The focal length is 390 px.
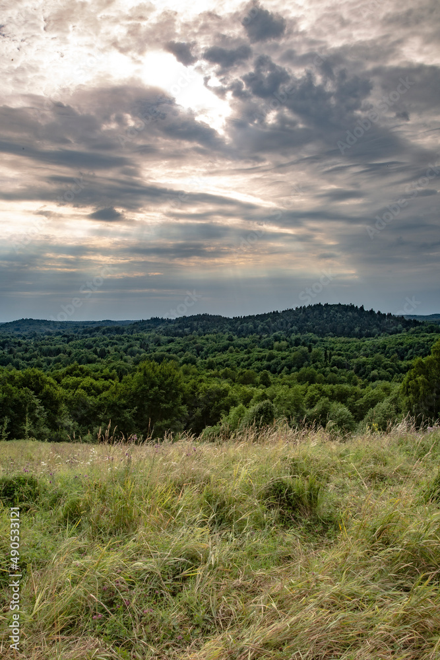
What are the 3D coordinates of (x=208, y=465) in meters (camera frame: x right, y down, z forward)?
(-0.15, 1.78, 5.05)

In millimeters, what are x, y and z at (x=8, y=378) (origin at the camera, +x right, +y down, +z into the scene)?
(-22490, 5166, 41031)

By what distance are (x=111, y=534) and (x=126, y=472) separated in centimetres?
103

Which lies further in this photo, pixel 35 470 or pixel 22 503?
pixel 35 470

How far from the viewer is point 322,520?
4234mm

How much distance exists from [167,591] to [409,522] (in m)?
2.33

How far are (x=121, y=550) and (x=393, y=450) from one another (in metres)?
4.50

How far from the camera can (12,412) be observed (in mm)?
35844

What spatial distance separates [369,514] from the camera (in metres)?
3.88

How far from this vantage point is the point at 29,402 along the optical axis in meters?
37.2

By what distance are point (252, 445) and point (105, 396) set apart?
41723 millimetres

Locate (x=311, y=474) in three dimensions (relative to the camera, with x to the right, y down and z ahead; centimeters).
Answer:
(115, 182, 488)

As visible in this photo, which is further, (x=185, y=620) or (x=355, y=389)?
(x=355, y=389)

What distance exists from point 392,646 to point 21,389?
41.1m

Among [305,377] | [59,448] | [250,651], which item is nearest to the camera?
[250,651]

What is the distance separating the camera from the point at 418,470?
516cm

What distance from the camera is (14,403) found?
36.8m

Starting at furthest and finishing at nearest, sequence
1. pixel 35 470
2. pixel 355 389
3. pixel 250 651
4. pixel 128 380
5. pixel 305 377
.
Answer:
pixel 305 377
pixel 355 389
pixel 128 380
pixel 35 470
pixel 250 651

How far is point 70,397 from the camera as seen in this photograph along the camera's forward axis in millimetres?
45844

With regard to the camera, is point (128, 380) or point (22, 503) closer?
point (22, 503)

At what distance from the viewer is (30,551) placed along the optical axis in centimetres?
341

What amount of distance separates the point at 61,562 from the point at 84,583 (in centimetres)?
35

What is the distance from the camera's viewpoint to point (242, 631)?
2643 millimetres
